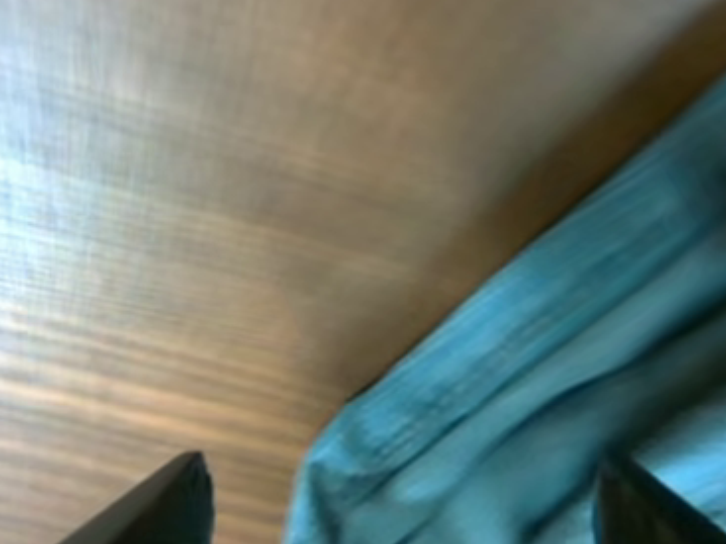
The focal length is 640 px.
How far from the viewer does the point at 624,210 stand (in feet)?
0.400

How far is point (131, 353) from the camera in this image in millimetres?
141

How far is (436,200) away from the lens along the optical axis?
122 millimetres

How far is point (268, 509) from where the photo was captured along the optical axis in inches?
6.87

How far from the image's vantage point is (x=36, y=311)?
13.3 cm

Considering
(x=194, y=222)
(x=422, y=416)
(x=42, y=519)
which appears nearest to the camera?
(x=194, y=222)

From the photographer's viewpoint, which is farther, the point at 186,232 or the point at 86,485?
the point at 86,485

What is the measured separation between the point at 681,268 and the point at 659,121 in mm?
31

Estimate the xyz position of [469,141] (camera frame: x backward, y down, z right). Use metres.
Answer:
(-0.115, -0.024, 0.019)

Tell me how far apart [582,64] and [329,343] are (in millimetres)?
76

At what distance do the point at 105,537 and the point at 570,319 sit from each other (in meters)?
0.097

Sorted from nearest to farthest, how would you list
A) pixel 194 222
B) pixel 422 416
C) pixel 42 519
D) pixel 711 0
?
pixel 711 0
pixel 194 222
pixel 422 416
pixel 42 519

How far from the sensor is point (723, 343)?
13.4 centimetres

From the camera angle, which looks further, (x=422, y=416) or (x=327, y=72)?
(x=422, y=416)

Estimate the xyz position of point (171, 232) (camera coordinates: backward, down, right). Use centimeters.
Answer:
(-12.4, -0.8, -3.6)

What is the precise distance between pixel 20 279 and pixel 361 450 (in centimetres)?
8.2

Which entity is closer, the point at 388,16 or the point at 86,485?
the point at 388,16

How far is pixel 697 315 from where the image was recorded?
0.433 ft

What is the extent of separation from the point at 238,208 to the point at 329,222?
0.056 ft

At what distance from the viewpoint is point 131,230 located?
0.123 m

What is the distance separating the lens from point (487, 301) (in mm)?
133

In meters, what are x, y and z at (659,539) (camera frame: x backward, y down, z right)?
(-0.069, 0.029, 0.033)

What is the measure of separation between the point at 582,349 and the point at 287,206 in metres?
0.070
